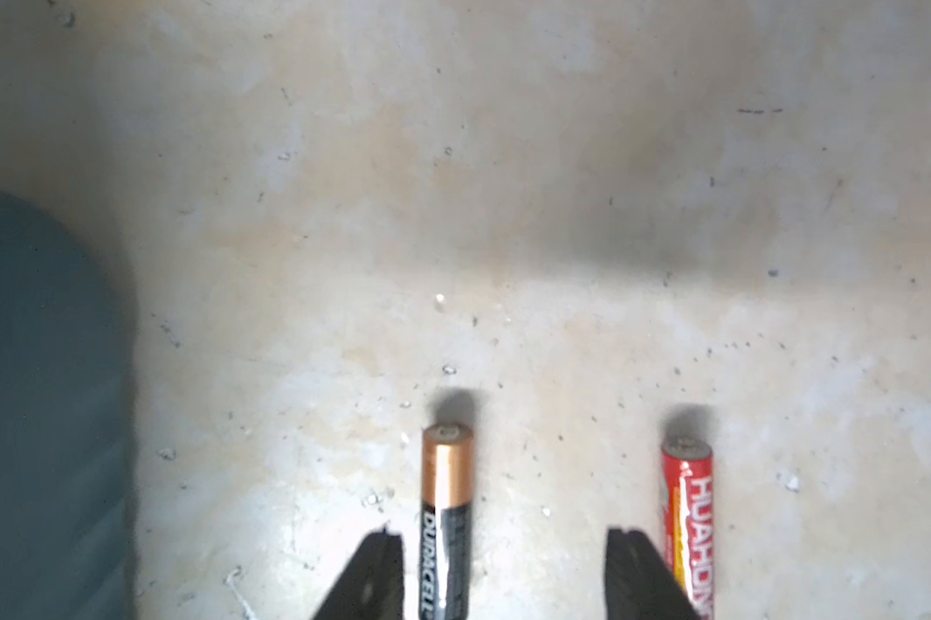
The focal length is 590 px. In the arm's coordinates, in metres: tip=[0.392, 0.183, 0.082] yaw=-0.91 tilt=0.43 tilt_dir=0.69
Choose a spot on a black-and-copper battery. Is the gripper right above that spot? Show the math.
Black-and-copper battery: pixel (444, 528)
Spot straight below the gripper: (495, 423)
Gap right in the picture ≈ -0.013 m
Gap up in the picture ≈ -0.022 m
Picture right, in the arm's axes = (cos(yaw), sin(yaw)) = (cos(-0.91), sin(-0.91)) = (0.614, -0.790)
Picture up, in the arm's axes = (-sin(yaw), cos(yaw)) = (0.790, 0.614)
Move = gap right × picture right + gap up × picture up = -0.013 × (0.614, -0.790) + (-0.022) × (0.790, 0.614) = (-0.025, -0.003) m
Goal = tip + move = (0.392, 0.183) + (-0.025, -0.003) = (0.367, 0.180) m
Distance to move = √((-0.025)² + (-0.003)²) = 0.025 m
Lined up (within 0.02 m)? 0.025 ≥ 0.02, so no
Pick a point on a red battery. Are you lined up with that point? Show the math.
Red battery: pixel (690, 506)
Spot straight below the gripper: (495, 423)
Gap right in the picture ≈ 0.050 m
Gap up in the picture ≈ -0.016 m
Picture right, in the arm's axes = (cos(yaw), sin(yaw)) = (cos(-0.91), sin(-0.91)) = (0.614, -0.790)
Picture up, in the arm's axes = (-sin(yaw), cos(yaw)) = (0.790, 0.614)
Move = gap right × picture right + gap up × picture up = 0.050 × (0.614, -0.790) + (-0.016) × (0.790, 0.614) = (0.018, -0.049) m
Goal = tip + move = (0.392, 0.183) + (0.018, -0.049) = (0.410, 0.134) m
Distance to move = √(0.018² + (-0.049)²) = 0.052 m
Lined up (within 0.02 m)? 0.052 ≥ 0.02, so no
